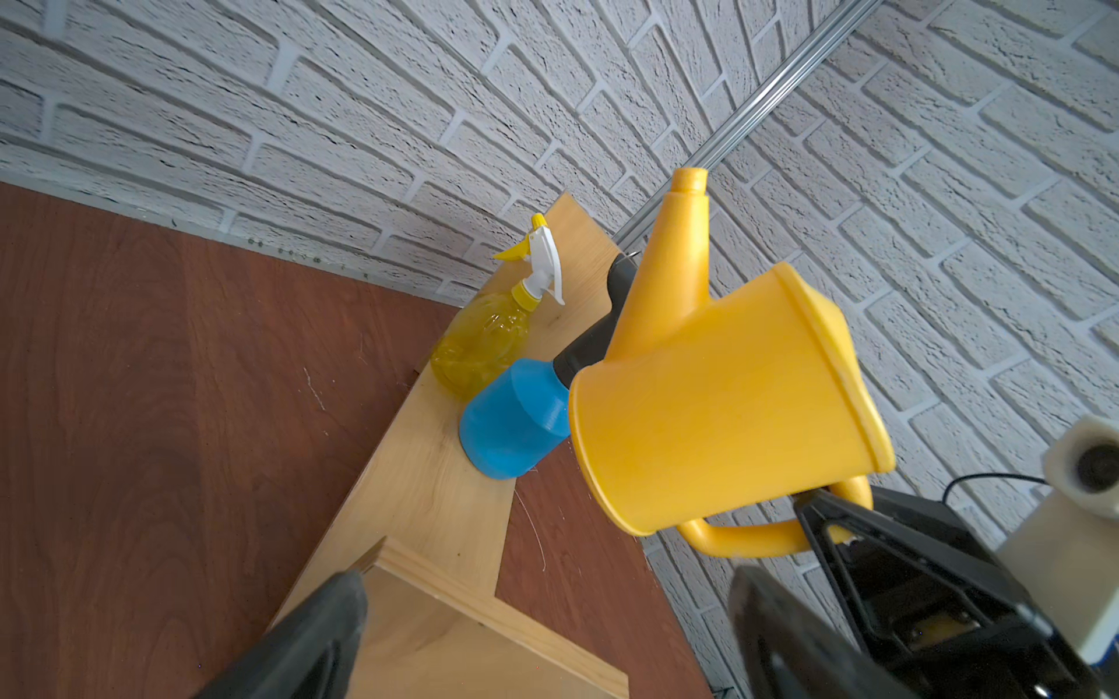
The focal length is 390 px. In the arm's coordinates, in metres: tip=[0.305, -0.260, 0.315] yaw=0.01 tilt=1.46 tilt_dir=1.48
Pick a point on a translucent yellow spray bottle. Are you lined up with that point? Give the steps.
Translucent yellow spray bottle: at (479, 345)
Where the gripper would land if lowered straight down: below the image
Offset right in the image ≈ 0.038 m
Offset up in the image ≈ 0.313 m
Image right, in the arm's axes = (cos(yaw), sin(yaw)) = (cos(0.01), sin(0.01)) = (1.000, 0.010)
Image up, in the arm's axes = (-sin(yaw), cos(yaw)) = (-0.010, 1.000)
Move = offset right · image right + offset up · image up = 0.038 · (1.000, 0.010) + 0.313 · (-0.010, 1.000) = (0.035, 0.313) m
New position = tip + move = (0.305, -0.260) + (0.035, 0.313) = (0.340, 0.053) m
Distance to move = √(0.035² + 0.313²) = 0.315 m
Lined up (within 0.02 m)? 0.315 ≥ 0.02, so no
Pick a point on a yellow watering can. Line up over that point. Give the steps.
Yellow watering can: at (724, 413)
Where the gripper would land if lowered straight down: below the image
Offset right in the image ≈ 0.061 m
Offset up in the image ≈ 0.068 m
Image right, in the arm's axes = (cos(yaw), sin(yaw)) = (cos(0.01), sin(0.01)) = (1.000, 0.010)
Image up, in the arm's axes = (-sin(yaw), cos(yaw)) = (-0.010, 1.000)
Move = offset right · image right + offset up · image up = 0.061 · (1.000, 0.010) + 0.068 · (-0.010, 1.000) = (0.060, 0.069) m
New position = tip + move = (0.305, -0.260) + (0.060, 0.069) = (0.365, -0.191) m
Distance to move = √(0.060² + 0.069²) = 0.091 m
Lined up before moving (within 0.02 m)? 0.091 ≥ 0.02, so no
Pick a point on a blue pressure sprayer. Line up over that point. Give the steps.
Blue pressure sprayer: at (514, 426)
Where the gripper would land if lowered straight down: below the image
Offset right in the image ≈ 0.091 m
Offset up in the image ≈ 0.227 m
Image right, in the arm's axes = (cos(yaw), sin(yaw)) = (cos(0.01), sin(0.01)) = (1.000, 0.010)
Image up, in the arm's axes = (-sin(yaw), cos(yaw)) = (-0.010, 1.000)
Move = offset right · image right + offset up · image up = 0.091 · (1.000, 0.010) + 0.227 · (-0.010, 1.000) = (0.089, 0.228) m
New position = tip + move = (0.305, -0.260) + (0.089, 0.228) = (0.394, -0.032) m
Distance to move = √(0.089² + 0.228²) = 0.245 m
Lined up before moving (within 0.02 m)? 0.245 ≥ 0.02, so no
